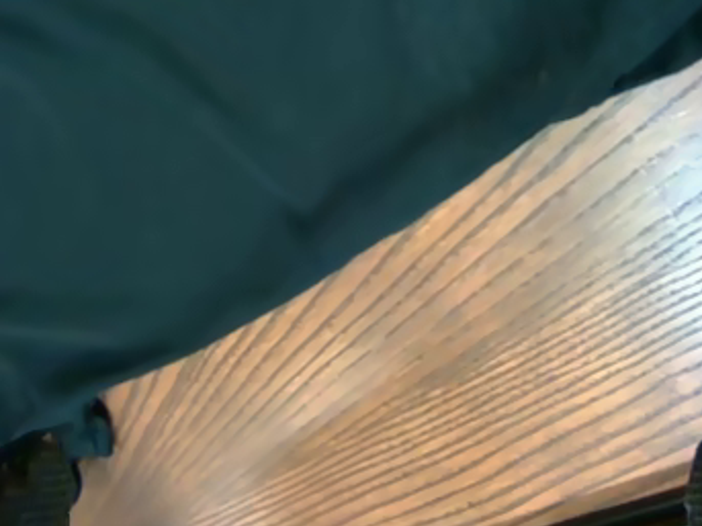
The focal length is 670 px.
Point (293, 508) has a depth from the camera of 394 mm.
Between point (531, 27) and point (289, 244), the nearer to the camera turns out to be point (531, 27).
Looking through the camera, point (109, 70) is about 265 mm away.
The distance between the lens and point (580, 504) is 290 mm.
